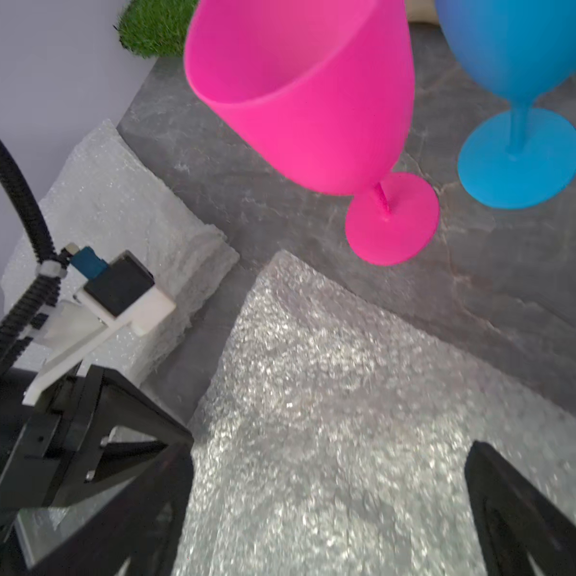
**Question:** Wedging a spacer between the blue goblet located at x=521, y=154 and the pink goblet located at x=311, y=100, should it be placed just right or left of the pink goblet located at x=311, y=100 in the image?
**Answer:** Right.

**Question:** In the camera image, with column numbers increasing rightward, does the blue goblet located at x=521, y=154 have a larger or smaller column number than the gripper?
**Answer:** Larger.

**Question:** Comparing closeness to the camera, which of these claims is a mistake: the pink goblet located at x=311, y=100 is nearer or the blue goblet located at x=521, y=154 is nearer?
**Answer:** The blue goblet is nearer.

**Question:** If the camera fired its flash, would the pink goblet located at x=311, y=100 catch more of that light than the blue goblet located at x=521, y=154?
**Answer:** Yes.

